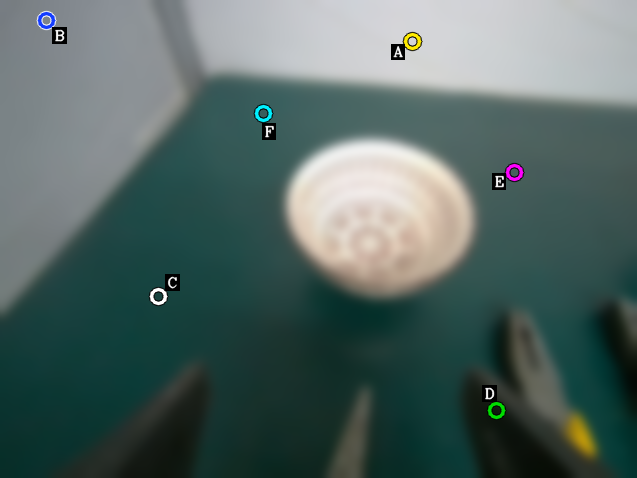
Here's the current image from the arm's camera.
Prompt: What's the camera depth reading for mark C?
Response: About 19.6 centimetres.

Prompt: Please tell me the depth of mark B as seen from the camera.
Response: Its depth is about 24.9 centimetres.

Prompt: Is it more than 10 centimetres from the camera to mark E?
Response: Yep

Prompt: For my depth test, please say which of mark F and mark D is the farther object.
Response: Mark F, it's more distant.

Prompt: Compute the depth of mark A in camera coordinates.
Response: 32.1 centimetres from the camera.

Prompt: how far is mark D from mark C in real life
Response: It's about 20.3 centimetres.

